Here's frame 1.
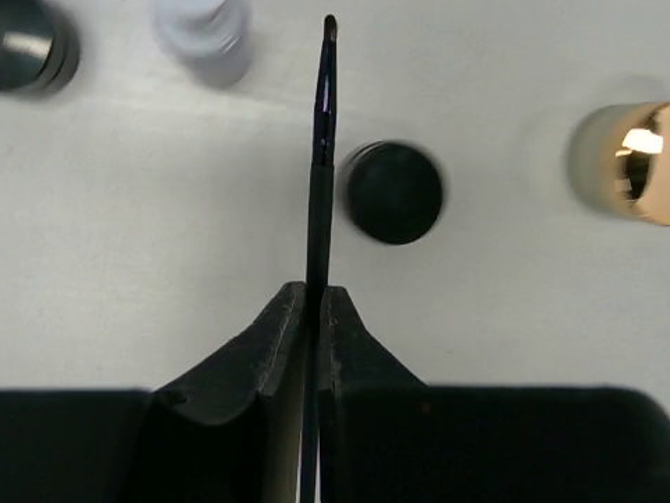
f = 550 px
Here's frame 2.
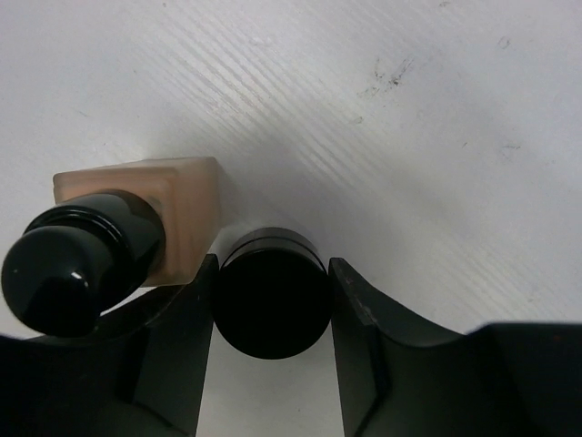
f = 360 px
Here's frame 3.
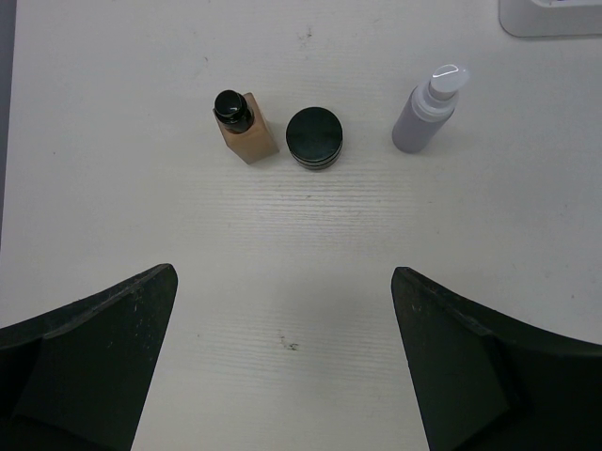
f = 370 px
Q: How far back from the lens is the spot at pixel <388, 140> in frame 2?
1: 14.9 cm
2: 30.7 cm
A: 1: 14.9 cm
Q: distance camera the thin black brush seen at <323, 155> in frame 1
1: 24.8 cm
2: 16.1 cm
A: 2: 16.1 cm
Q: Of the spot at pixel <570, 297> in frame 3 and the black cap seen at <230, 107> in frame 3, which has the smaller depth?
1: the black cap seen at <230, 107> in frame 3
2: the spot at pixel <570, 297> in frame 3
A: 1: the black cap seen at <230, 107> in frame 3
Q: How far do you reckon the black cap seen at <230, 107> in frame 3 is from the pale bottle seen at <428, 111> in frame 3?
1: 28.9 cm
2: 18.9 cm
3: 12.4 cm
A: 3: 12.4 cm
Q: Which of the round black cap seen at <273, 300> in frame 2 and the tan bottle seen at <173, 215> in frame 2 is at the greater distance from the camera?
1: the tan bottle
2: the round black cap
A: 2: the round black cap
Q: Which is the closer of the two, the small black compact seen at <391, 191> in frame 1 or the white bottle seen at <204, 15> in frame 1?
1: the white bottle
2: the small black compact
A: 1: the white bottle
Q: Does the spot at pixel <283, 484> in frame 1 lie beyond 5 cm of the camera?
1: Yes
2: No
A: 1: Yes
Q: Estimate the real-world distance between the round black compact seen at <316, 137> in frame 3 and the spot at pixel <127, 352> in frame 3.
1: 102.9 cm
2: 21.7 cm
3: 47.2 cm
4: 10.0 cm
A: 2: 21.7 cm
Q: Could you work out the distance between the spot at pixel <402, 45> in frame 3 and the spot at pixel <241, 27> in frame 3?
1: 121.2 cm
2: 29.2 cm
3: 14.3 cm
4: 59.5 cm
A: 3: 14.3 cm
